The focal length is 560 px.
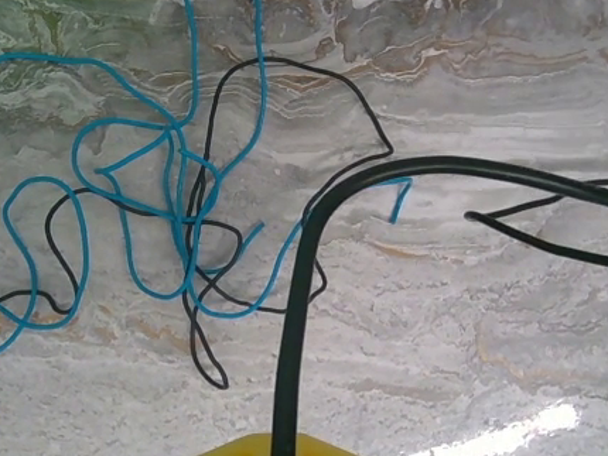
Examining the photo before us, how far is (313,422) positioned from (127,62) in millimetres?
164

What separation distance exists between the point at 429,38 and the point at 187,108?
107 mm

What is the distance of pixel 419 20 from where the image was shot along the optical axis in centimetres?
24.4

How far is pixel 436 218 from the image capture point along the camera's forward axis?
237mm

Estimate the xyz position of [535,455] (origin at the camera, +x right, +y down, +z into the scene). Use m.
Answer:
(0.097, 0.096, 0.233)

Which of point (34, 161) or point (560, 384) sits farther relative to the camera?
point (560, 384)

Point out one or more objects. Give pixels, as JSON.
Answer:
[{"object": "black cable", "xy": [293, 326]}]

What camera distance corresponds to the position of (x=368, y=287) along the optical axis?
0.230 metres

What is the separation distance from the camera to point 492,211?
0.241 m

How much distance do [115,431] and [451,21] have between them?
0.722 ft

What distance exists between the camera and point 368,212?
0.233 meters

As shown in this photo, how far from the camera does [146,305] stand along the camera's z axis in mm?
215

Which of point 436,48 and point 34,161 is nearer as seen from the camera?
point 34,161

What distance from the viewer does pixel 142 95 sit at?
213mm

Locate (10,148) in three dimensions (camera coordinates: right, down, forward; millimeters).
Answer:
(-116, -31, 213)

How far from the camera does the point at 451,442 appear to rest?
0.229m
